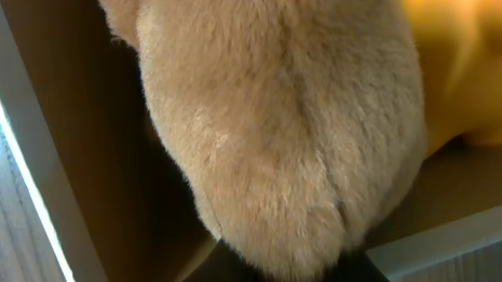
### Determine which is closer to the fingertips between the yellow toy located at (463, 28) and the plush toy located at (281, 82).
the plush toy

